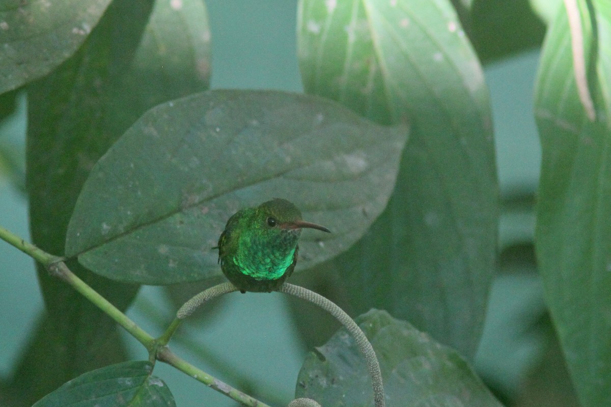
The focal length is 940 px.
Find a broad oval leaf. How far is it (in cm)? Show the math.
Position in the image: (227, 176)
Endpoints: (71, 220), (406, 137)
Apparent span = √((406 - 71)² + (220 - 137)²) = 345 px
Actual span ≈ 15.5 cm
Depth = focal length · actual span / apparent span = 940 · 15.5 / 345 = 42.2 cm
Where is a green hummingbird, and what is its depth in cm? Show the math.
Position in the image: (262, 244)
Endpoints: (231, 282), (294, 205)
Apparent span = √((294 - 231)² + (282 - 205)²) = 99 px
Actual span ≈ 3.8 cm
Depth = focal length · actual span / apparent span = 940 · 3.8 / 99 = 36.1 cm
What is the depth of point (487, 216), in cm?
51.9
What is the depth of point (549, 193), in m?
0.512
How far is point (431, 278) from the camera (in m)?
0.527
